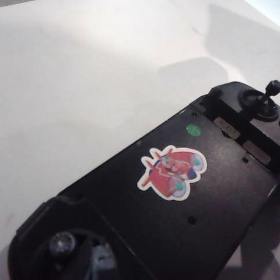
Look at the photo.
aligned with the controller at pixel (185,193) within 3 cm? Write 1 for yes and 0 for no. 0
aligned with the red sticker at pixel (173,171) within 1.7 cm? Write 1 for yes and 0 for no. 0
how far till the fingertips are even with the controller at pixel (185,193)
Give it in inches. roughly 2.1 in
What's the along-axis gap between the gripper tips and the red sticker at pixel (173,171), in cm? roughly 6.3 cm
